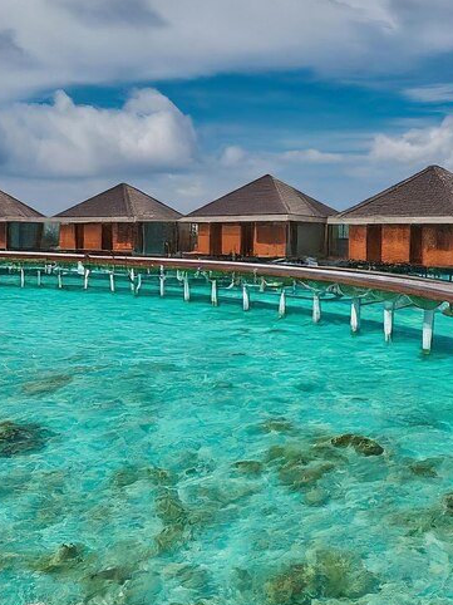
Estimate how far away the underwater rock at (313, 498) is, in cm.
910.9
